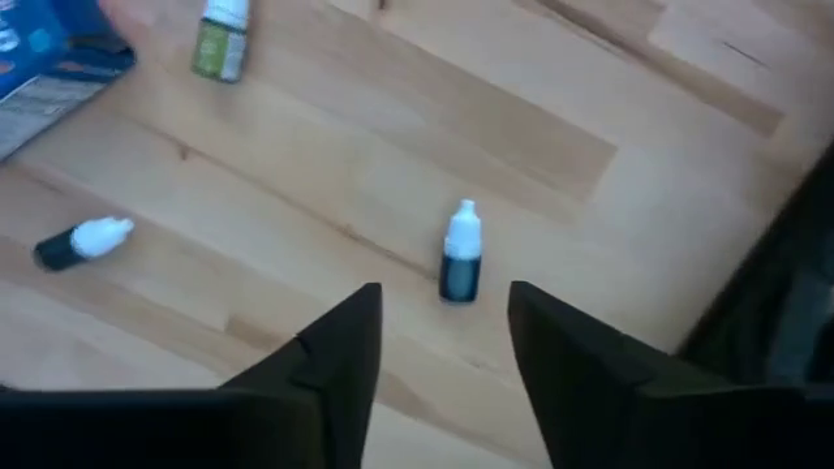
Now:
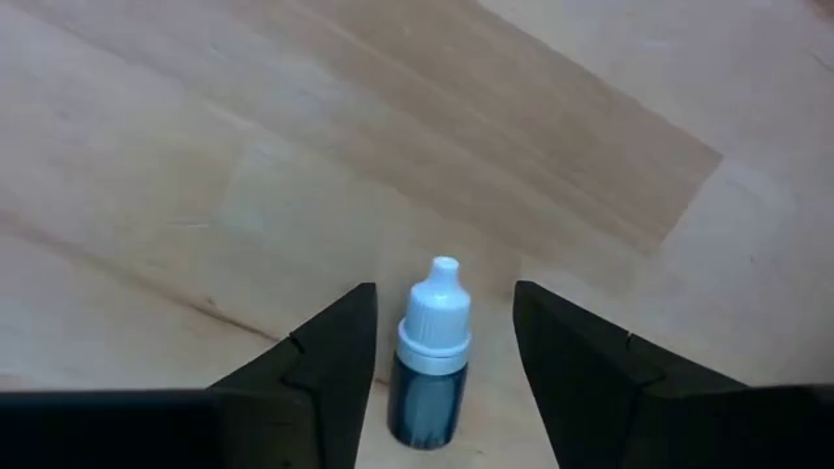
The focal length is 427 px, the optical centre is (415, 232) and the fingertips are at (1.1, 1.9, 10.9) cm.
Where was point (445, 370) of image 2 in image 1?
[469, 257]
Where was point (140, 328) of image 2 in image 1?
[312, 242]
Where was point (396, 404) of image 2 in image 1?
[443, 279]
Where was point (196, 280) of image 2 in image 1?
[343, 215]
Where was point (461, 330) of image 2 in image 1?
[477, 236]
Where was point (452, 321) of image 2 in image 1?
[471, 231]
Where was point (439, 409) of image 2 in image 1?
[466, 280]
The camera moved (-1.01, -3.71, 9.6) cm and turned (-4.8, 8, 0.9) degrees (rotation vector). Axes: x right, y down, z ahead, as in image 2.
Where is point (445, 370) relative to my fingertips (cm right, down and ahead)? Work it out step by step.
In image 1: (469, 257)
Lens distortion: small
With the camera's turn undone = (469, 257) rotated by (4.8, -8, -0.9) degrees = (409, 221)
Shift in y = 221 - 370 = -149 px
Pixels from centre = 221 - 232 = -11 px
Depth = (focal length · move down - pixels from centre · move ahead) / shift = (427 · (-3.71) - (-11) · 9.6) / (-149) = (-1584.17 - (-105.6)) / (-149) = -1478.57 / (-149) = 9.9 cm
Right of the camera = (x - centre x) · depth / focal length = (445 - 415) · 9.9 / 427 = 0.7 cm
Down from the camera = (y - centre y) · depth / focal length = (370 - 232) · 9.9 / 427 = 3.2 cm
From the fingertips = (right, down, depth) - fingertips = (0.7, 3.2, 9.9) - (1.1, 1.9, 10.9) = (-0.4, 1.3, -1.0) cm
Between the fingers? yes
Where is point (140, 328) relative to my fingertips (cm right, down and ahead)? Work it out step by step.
In image 1: (312, 242)
Lens distortion: small
With the camera's turn undone = (312, 242) rotated by (4.8, -8, -0.9) degrees = (246, 208)
Shift in y = 208 - 328 = -120 px
Pixels from centre = 208 - 232 = -24 px
Depth = (focal length · move down - pixels from centre · move ahead) / shift = (427 · (-3.71) - (-24) · 9.6) / (-120) = (-1584.17 - (-230.4)) / (-120) = -1353.77 / (-120) = 11.3 cm
Right of the camera = (x - centre x) · depth / focal length = (140 - 415) · 11.3 / 427 = -7.3 cm
Down from the camera = (y - centre y) · depth / focal length = (328 - 232) · 11.3 / 427 = 2.5 cm
From the fingertips = (right, down, depth) - fingertips = (-7.3, 2.5, 11.3) - (1.1, 1.9, 10.9) = (-8.4, 0.6, 0.4) cm
Between the fingers? no
